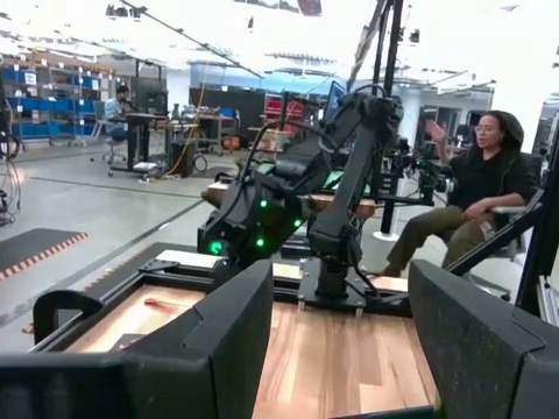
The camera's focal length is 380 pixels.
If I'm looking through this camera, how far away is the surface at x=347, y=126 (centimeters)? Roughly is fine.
about 62 cm
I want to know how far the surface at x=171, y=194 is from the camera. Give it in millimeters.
about 4892 mm
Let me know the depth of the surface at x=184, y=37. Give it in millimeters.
about 5342 mm
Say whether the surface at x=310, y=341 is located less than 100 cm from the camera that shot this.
yes
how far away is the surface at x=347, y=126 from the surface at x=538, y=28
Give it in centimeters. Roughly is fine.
about 475 cm
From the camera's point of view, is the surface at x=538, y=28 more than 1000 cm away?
no
